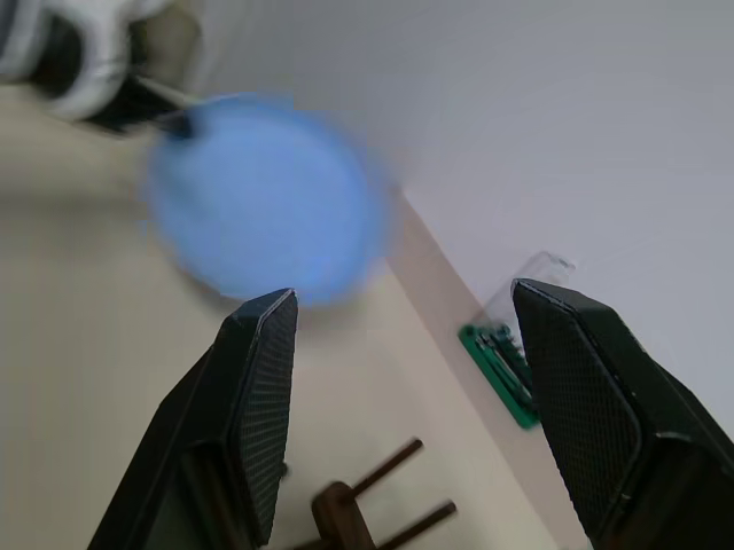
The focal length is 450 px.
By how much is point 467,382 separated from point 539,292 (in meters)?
0.483

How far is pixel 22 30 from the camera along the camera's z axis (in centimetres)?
22.0

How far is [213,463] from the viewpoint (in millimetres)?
60

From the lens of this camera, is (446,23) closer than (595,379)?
No

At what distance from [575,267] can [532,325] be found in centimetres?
62.5

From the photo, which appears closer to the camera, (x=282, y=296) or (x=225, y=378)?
(x=225, y=378)

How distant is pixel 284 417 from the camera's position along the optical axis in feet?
0.277

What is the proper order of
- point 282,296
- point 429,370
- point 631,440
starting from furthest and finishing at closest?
point 429,370, point 282,296, point 631,440

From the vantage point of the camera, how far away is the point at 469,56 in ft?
2.702

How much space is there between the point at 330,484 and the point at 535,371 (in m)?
0.244

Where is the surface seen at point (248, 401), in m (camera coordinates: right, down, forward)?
(-0.016, 0.018, 0.065)

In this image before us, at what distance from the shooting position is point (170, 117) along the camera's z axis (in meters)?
0.312

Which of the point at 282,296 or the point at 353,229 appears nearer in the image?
the point at 282,296

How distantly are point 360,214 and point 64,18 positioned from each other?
10.06 inches

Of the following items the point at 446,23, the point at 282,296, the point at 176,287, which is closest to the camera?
the point at 282,296

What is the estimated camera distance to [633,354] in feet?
0.222

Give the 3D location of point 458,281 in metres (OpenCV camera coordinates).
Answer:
(0.165, 0.012, 0.768)

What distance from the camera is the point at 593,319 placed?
74 mm

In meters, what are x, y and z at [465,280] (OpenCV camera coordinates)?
(0.179, 0.010, 0.782)

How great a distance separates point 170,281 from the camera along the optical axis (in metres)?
0.350

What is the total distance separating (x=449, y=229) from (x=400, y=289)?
0.254 metres

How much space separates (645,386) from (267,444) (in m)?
0.057

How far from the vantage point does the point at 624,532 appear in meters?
0.065
